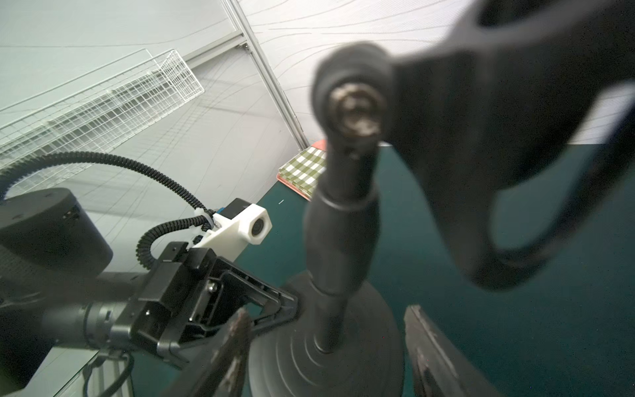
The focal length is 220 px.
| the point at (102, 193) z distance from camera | 513 mm |
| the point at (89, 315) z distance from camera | 169 mm |
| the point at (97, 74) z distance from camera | 482 mm |
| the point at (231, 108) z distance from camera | 689 mm |
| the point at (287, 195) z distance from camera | 679 mm |
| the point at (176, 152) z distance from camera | 601 mm |
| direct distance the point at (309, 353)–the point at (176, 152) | 627 mm |
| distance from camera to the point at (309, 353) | 155 mm |
